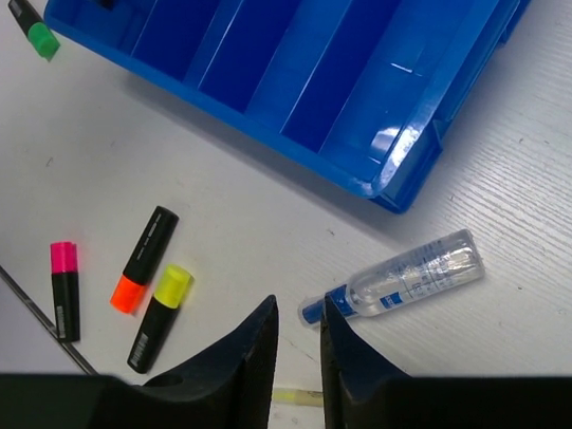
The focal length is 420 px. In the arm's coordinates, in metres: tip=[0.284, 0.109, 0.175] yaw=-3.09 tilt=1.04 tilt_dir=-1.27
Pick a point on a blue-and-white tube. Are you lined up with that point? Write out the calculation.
Blue-and-white tube: at (407, 279)
Spot straight below the gripper: (389, 304)
Error right in the picture ~ 0.013 m
Error up in the picture ~ 0.016 m
Picture right, in the arm's axes = (cos(yaw), sin(yaw)) = (cos(-3.09), sin(-3.09)) = (-0.999, -0.052)
Picture up, in the arm's axes = (-sin(yaw), cos(yaw)) = (0.052, -0.999)
Move = error right * picture right + error up * picture up = 0.013 * (-0.999, -0.052) + 0.016 * (0.052, -0.999) = (-0.012, -0.017) m
New position = tip + move = (0.284, 0.109) + (-0.012, -0.017) = (0.272, 0.092) m
Length of the move = sqrt((-0.012)**2 + (-0.017)**2) = 0.021 m
Lined up (within 0.02 m)? 0.021 >= 0.02, so no
